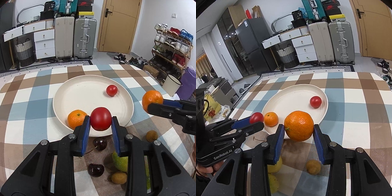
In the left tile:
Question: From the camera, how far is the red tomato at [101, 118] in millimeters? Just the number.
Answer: 113

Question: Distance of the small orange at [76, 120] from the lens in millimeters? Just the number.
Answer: 205

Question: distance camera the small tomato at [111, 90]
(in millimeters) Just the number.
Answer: 315

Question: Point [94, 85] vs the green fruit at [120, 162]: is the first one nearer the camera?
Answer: No.

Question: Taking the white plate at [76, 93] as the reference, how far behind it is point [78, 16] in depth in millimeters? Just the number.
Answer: 879

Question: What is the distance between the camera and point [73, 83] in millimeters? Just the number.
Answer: 331

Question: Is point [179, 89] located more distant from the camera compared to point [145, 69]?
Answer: No.

